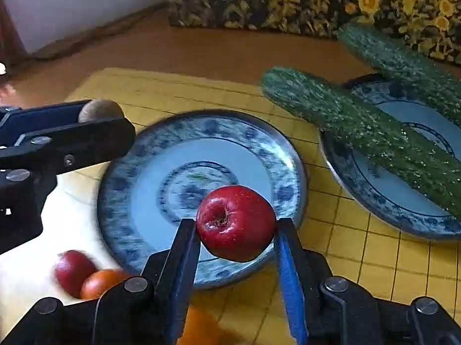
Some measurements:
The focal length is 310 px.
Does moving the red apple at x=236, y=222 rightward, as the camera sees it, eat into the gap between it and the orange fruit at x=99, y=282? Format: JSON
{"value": "no"}
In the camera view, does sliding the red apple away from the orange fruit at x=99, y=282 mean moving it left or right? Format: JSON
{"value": "right"}
